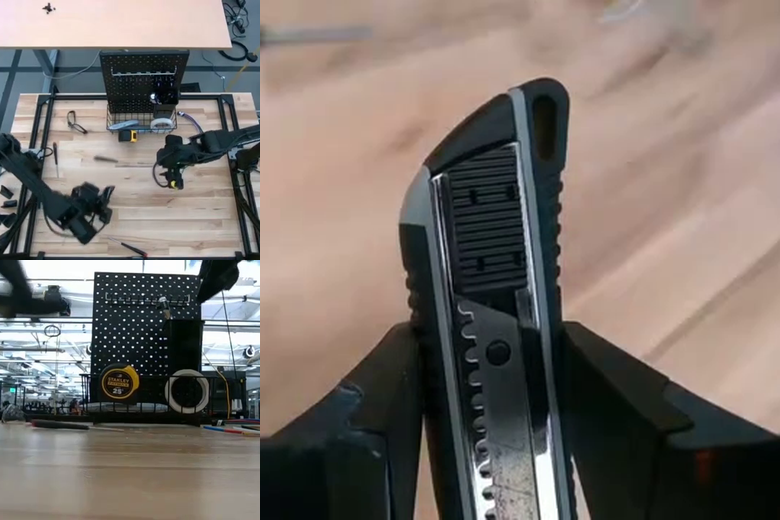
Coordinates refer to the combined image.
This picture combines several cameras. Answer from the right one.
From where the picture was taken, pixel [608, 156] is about 30 cm away.
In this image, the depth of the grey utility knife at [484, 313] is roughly 9 cm.
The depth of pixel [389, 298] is 21 cm.
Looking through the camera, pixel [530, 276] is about 9 cm away.
